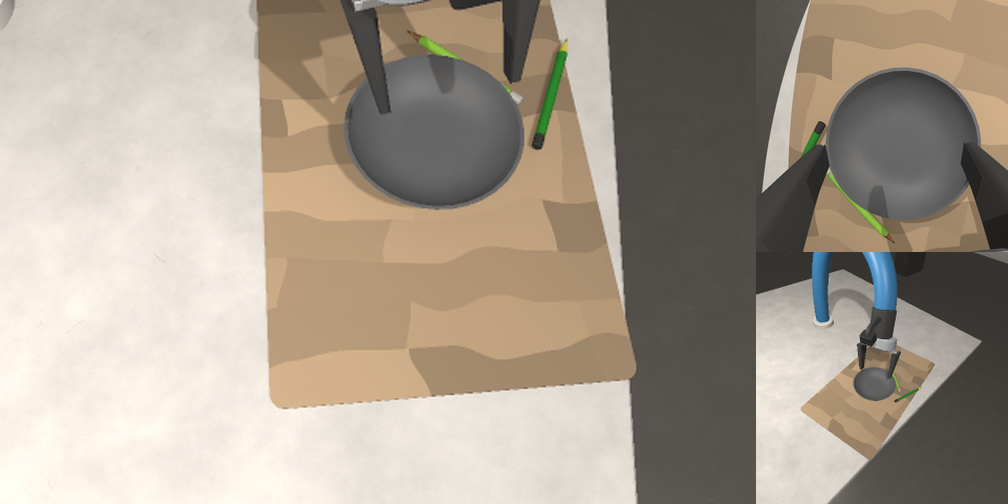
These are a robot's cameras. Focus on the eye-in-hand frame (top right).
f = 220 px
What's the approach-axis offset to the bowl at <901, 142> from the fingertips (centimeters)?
roughly 7.3 cm
